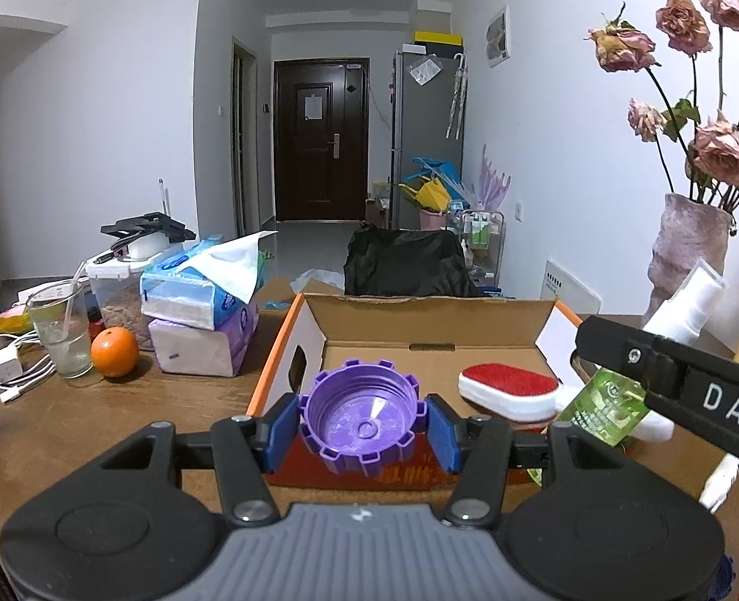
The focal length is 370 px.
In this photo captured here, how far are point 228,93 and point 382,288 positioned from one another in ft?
8.403

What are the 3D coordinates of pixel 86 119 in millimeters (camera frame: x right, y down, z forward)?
(-2219, -1456, 2030)

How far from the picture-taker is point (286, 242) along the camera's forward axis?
3706mm

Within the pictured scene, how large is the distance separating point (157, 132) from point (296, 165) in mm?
2367

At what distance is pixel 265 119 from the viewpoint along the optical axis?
392.5 cm

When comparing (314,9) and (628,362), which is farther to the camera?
(314,9)

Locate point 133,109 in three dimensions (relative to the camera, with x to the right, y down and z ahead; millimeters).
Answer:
(-1729, -1424, 2065)

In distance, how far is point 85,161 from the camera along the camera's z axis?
2164 millimetres

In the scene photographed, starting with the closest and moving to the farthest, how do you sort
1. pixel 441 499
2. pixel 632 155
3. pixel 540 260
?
pixel 441 499 → pixel 632 155 → pixel 540 260

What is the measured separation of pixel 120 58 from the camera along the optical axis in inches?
74.15

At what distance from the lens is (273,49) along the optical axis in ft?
12.355

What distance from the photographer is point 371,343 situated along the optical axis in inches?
18.16

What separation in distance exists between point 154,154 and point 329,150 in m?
2.500

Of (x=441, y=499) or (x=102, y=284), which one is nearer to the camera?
(x=441, y=499)

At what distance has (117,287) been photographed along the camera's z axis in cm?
38.9

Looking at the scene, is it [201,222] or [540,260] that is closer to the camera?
[540,260]

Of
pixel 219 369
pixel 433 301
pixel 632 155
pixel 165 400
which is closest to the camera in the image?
pixel 165 400

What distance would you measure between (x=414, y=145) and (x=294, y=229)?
1.972 meters

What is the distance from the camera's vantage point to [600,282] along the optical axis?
105.4cm

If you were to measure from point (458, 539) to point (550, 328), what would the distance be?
1.460 ft

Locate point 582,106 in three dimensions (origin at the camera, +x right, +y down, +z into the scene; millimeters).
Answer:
(781, -717, 1063)

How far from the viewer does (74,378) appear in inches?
14.01

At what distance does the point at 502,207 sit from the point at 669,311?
2.009m
